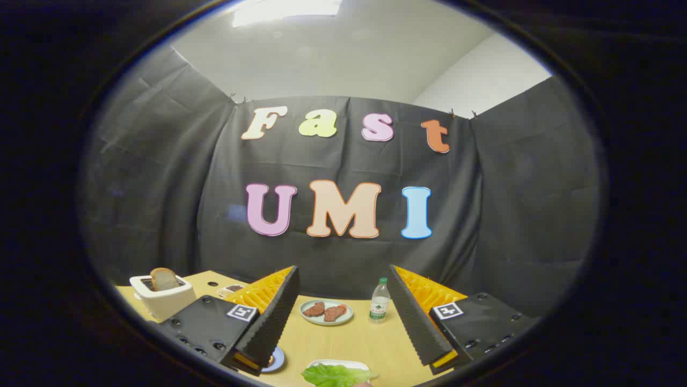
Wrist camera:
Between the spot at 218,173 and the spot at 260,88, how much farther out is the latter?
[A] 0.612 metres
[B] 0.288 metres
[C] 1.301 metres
A
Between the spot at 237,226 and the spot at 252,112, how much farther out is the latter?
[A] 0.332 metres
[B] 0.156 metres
B
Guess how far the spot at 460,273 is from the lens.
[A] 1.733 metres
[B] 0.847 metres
B
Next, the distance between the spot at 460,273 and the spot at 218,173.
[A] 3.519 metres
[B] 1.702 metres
B
